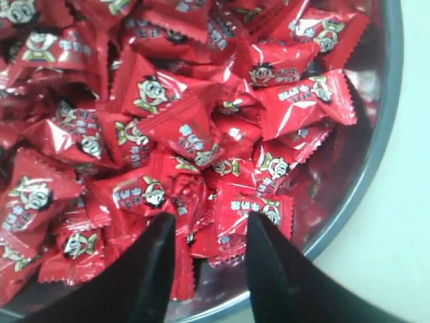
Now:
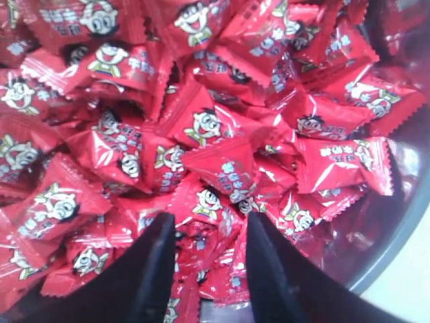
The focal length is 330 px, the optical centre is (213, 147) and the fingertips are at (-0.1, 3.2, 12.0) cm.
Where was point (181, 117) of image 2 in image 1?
[128, 90]
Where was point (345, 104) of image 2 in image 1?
[291, 44]
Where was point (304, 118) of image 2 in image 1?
[253, 68]
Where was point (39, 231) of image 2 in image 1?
[21, 223]
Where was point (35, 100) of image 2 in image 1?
out of view
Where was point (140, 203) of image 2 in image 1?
[113, 181]
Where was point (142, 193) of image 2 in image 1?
[112, 170]
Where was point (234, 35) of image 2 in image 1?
out of view
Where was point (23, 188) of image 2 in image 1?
out of view
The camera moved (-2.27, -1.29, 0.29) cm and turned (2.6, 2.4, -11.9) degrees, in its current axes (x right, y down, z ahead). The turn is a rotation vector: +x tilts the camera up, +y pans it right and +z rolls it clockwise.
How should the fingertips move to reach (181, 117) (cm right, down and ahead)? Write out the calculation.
Match in image 1: (128, 90)
Lens distortion: small
With the camera's turn undone = (128, 90) rotated by (-2.6, -2.4, 11.9) degrees = (126, 87)
Shift in x = 126 - 181 = -55 px
Pixels from centre = 126 - 213 = -87 px
Depth = (focal length × move right - pixels from centre × move ahead) / shift = (330 × (-2.27) - (-87) × 0.29) / (-55) = (-749.1 - (-25.23)) / (-55) = -723.87 / (-55) = 13.2 cm
Right of the camera = (x - centre x) × depth / focal length = (181 - 213) × 13.2 / 330 = -1.3 cm
Down from the camera = (y - centre y) × depth / focal length = (117 - 147) × 13.2 / 330 = -1.2 cm
Offset = (right, down, depth) - fingertips = (-1.3, -1.2, 13.2) - (-0.1, 3.2, 12.0) = (-1.2, -4.4, 1.2) cm
Between the fingers? no
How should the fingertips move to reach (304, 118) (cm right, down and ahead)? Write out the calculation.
Match in image 1: (253, 68)
Lens distortion: small
With the camera's turn undone = (253, 68) rotated by (-2.6, -2.4, 11.9) degrees = (252, 92)
Shift in x = 252 - 304 = -52 px
Pixels from centre = 252 - 213 = 39 px
Depth = (focal length × move right - pixels from centre × move ahead) / shift = (330 × (-2.27) - 39 × 0.29) / (-52) = (-749.1 - 11.31) / (-52) = -760.41 / (-52) = 14.6 cm
Right of the camera = (x - centre x) × depth / focal length = (304 - 213) × 14.6 / 330 = 4.0 cm
Down from the camera = (y - centre y) × depth / focal length = (118 - 147) × 14.6 / 330 = -1.3 cm
Offset = (right, down, depth) - fingertips = (4.0, -1.3, 14.6) - (-0.1, 3.2, 12.0) = (4.1, -4.5, 2.6) cm
Between the fingers? no
